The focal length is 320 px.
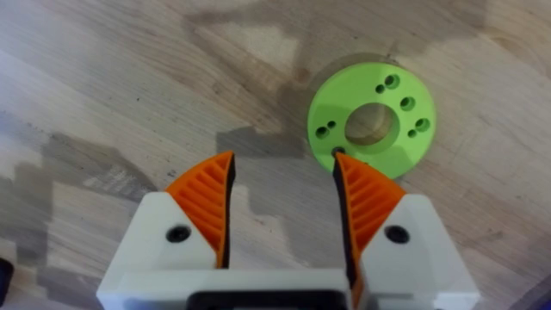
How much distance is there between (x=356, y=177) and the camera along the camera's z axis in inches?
6.06

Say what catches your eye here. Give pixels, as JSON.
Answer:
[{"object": "lime-green ring disc", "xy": [372, 116]}]

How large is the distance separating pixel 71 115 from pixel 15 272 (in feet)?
0.610

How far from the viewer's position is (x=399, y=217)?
120mm

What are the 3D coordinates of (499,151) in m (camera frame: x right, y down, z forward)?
(0.169, 0.000, 0.241)

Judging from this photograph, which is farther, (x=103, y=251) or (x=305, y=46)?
(x=103, y=251)

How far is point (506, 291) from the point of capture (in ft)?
0.944

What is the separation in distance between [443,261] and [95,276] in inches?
12.61

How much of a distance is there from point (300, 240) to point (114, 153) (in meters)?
0.173

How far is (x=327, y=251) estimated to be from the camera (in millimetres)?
281

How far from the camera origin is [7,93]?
0.244 m

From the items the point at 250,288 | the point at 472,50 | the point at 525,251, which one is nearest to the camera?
the point at 250,288

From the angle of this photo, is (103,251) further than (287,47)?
Yes

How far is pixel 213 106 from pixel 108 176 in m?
0.112

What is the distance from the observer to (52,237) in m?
0.291

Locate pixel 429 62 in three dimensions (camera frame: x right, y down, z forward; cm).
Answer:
(10.5, -6.2, 22.0)

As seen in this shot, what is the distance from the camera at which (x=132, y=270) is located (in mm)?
100

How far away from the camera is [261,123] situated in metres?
0.241
